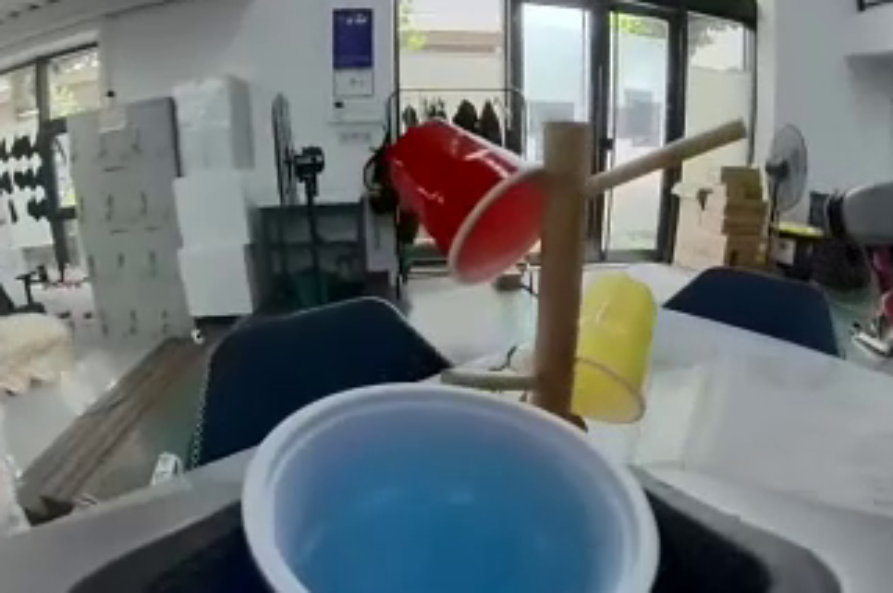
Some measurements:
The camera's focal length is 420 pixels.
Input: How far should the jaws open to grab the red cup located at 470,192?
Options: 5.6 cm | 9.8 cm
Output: 5.6 cm
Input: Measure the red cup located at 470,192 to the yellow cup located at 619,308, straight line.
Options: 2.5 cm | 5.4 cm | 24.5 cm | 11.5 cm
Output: 11.5 cm
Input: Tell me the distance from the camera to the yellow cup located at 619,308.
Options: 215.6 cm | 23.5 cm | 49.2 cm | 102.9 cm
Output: 23.5 cm
